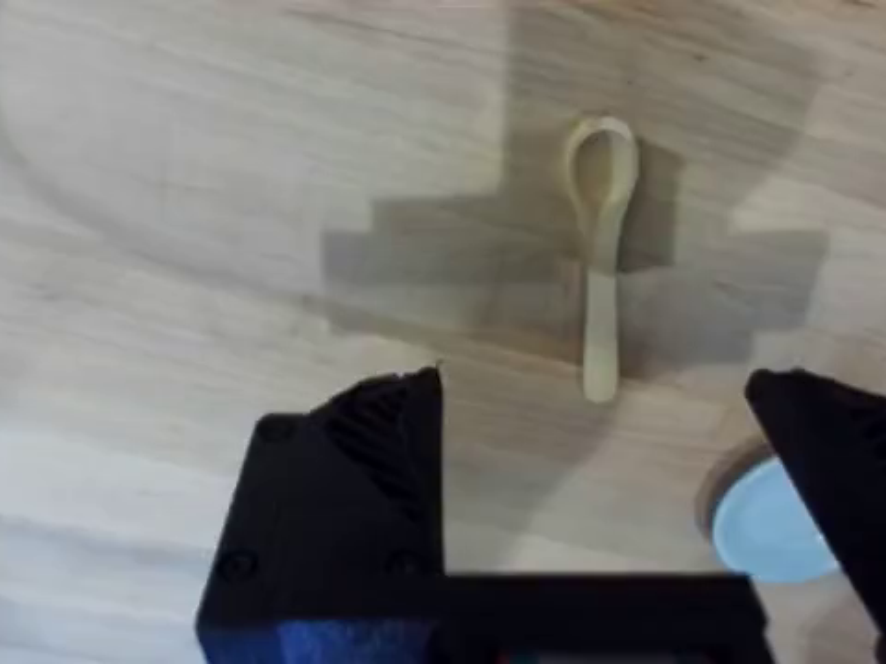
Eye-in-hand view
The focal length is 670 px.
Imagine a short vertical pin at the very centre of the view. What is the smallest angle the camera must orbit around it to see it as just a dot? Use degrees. 28
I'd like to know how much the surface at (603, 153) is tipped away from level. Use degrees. 5
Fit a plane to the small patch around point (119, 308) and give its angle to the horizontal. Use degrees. 0
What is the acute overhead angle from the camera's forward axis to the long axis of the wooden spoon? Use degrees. 0
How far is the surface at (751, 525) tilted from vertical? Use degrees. 79
